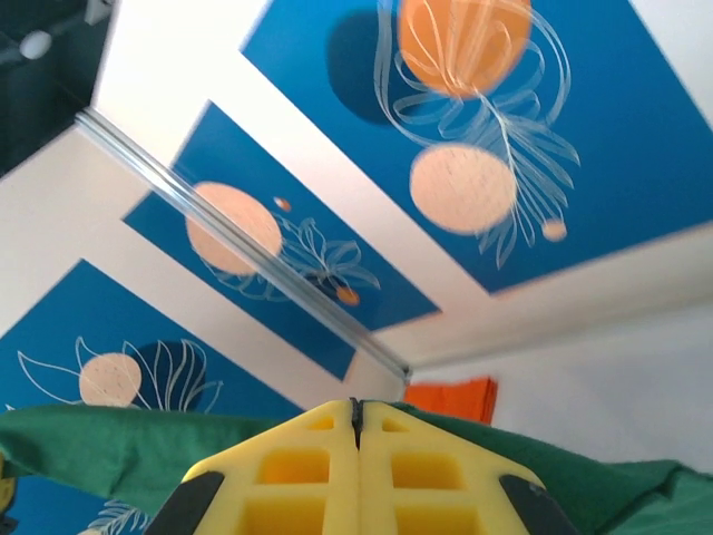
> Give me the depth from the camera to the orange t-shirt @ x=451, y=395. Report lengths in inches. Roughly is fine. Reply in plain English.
The orange t-shirt @ x=451, y=395 appears at a camera distance of 36 in.
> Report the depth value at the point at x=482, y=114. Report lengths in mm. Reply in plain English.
The distance between the lens and the point at x=482, y=114 is 590 mm.
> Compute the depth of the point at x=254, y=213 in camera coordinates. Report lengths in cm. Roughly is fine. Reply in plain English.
The point at x=254, y=213 is at a depth of 95 cm.
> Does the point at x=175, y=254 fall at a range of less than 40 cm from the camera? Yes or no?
no
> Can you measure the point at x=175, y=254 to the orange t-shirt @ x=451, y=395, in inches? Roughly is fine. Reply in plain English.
The straight-line distance between the point at x=175, y=254 and the orange t-shirt @ x=451, y=395 is 26 in.
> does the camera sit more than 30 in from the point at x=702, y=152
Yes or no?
no
